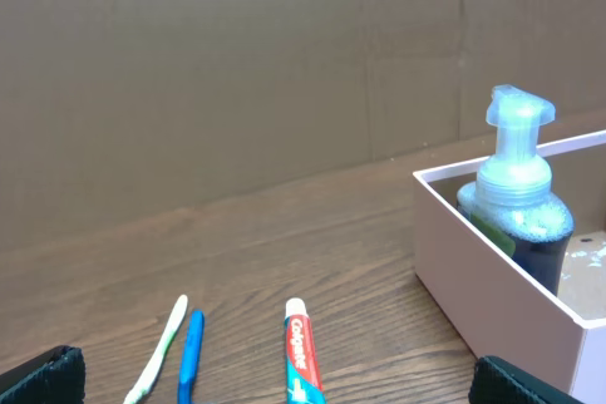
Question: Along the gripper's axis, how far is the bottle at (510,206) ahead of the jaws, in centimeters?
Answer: approximately 16.3 centimeters

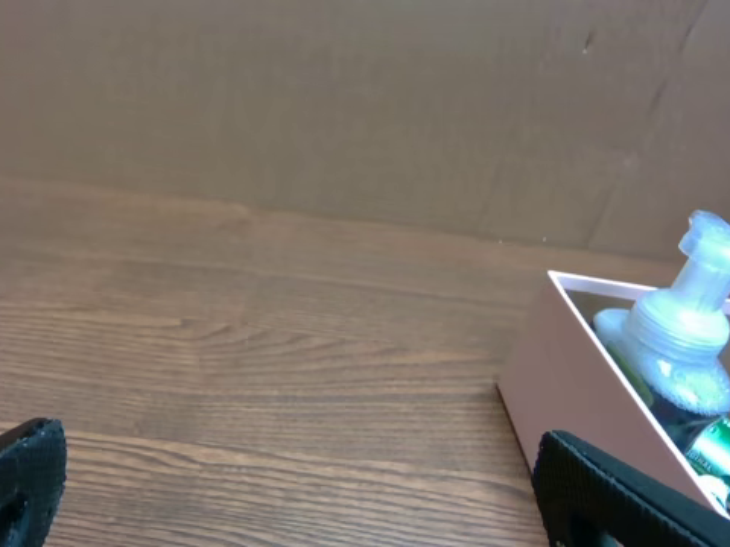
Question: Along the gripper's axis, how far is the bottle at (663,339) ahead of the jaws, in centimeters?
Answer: approximately 13.9 centimeters

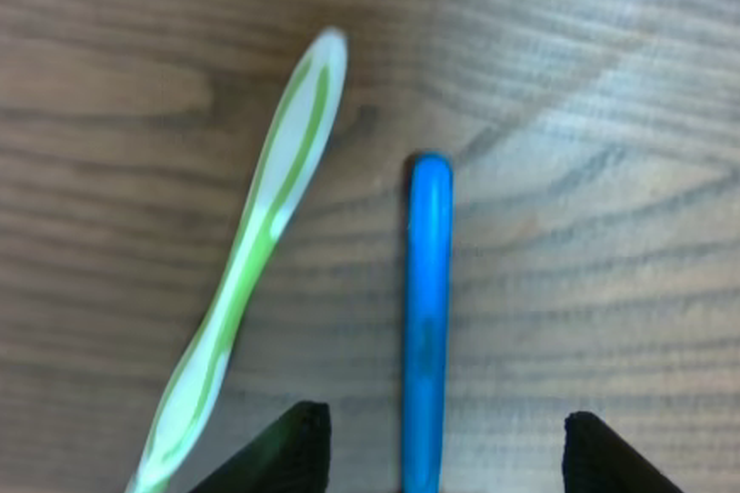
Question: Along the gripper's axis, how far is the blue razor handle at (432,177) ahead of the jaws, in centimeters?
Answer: approximately 5.7 centimeters

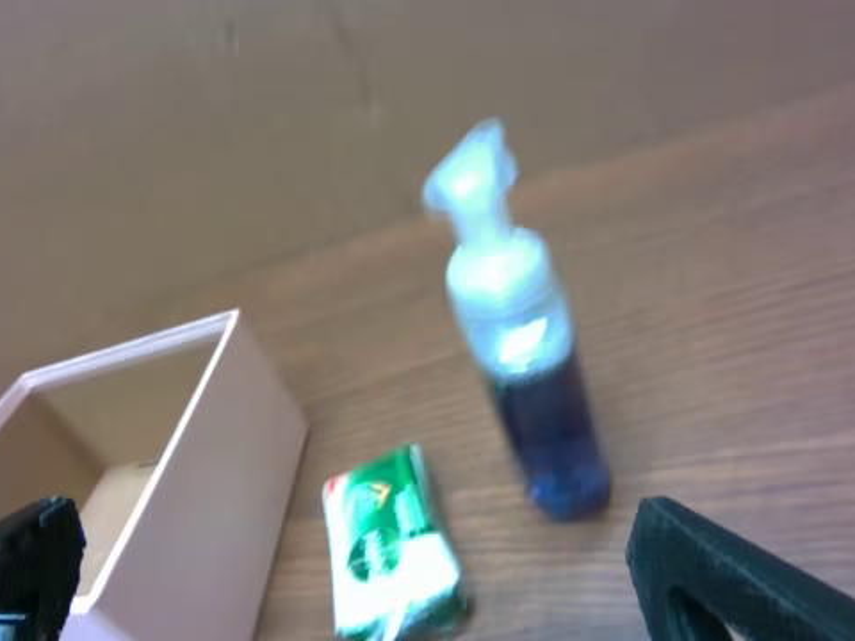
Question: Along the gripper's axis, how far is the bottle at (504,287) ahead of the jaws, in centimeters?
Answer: approximately 12.7 centimeters

